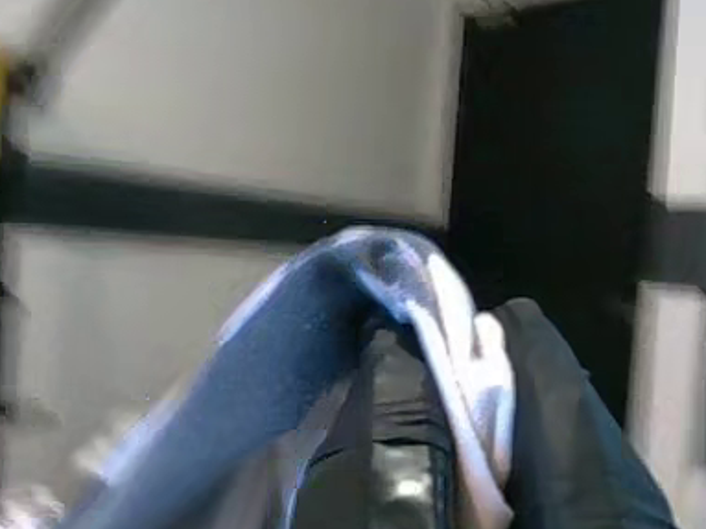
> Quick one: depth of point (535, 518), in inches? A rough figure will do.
3in.
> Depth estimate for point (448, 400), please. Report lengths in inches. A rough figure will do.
Roughly 3in from the viewpoint.
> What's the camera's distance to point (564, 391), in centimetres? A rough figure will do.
Its depth is about 8cm.
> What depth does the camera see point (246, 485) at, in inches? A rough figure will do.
That's 5in.
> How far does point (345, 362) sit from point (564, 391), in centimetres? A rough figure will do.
I get 4cm.
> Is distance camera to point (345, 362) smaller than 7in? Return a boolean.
True
